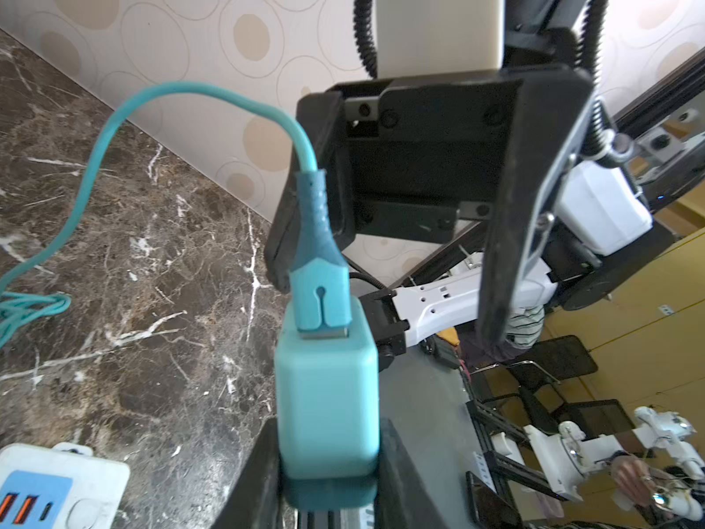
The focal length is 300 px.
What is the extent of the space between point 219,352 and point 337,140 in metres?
0.307

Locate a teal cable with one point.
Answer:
[92,184]

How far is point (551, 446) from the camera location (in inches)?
33.86

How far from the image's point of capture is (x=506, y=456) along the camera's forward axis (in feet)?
2.471

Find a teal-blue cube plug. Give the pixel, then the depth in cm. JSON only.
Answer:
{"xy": [327, 403], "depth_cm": 7.0}

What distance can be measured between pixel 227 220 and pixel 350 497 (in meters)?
0.484

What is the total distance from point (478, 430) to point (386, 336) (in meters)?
0.523

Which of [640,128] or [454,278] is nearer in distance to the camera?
[454,278]

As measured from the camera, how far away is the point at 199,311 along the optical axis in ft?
1.163

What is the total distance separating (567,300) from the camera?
390 millimetres

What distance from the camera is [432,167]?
0.138m

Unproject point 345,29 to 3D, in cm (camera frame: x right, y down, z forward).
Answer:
(-1.4, -34.9, 47.0)

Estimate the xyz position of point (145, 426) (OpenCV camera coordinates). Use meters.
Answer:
(-0.188, 0.137, 0.252)

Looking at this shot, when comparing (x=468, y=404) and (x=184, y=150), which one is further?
(x=468, y=404)

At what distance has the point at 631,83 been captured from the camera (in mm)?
569

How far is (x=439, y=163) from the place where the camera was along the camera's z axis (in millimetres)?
137

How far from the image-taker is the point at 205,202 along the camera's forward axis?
1.554 feet

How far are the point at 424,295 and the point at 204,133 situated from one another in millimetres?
486

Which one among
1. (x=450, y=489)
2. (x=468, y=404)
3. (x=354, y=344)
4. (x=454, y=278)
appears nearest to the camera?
(x=354, y=344)
